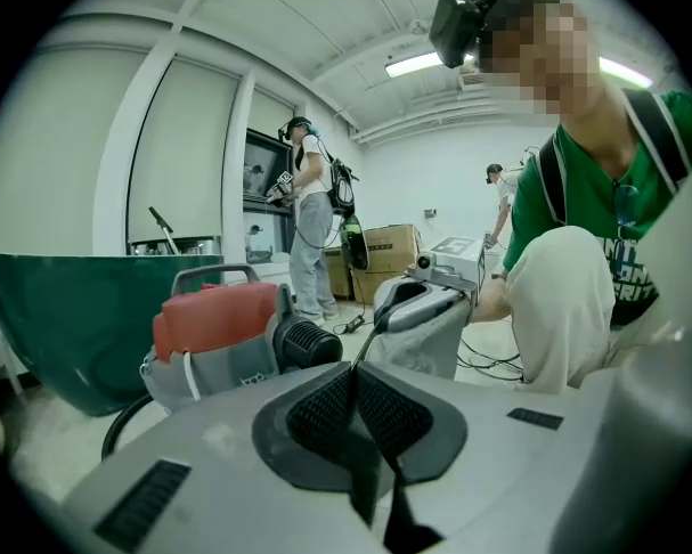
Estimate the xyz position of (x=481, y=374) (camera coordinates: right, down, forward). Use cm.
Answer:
(51.4, 37.1, 49.8)

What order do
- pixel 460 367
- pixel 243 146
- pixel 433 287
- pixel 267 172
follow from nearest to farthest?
pixel 433 287
pixel 460 367
pixel 243 146
pixel 267 172

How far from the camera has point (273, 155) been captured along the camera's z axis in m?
1.720

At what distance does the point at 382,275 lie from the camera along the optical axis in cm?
137.5

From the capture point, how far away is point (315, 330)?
7.27 inches

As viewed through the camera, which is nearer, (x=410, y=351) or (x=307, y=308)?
(x=410, y=351)

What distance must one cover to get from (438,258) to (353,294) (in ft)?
4.732

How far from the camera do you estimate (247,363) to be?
7.05 inches

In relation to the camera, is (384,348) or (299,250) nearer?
(384,348)

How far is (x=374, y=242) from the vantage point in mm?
1388

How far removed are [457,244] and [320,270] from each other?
3.435ft

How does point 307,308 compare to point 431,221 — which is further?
point 431,221

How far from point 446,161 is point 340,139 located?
169.1 centimetres

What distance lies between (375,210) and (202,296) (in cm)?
304.4

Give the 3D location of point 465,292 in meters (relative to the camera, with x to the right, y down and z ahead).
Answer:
(0.140, 0.018, 0.177)

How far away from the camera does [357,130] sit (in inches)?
99.43

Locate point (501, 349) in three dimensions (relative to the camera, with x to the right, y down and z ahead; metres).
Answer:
(0.750, 0.350, 0.625)

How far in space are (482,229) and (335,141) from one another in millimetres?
2535

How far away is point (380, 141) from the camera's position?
2.591 meters

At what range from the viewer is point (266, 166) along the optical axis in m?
1.672

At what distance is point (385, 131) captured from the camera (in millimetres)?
2270

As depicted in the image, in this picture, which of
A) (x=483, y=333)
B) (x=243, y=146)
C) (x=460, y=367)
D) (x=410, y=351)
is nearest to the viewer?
(x=410, y=351)

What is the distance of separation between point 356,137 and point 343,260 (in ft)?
7.827
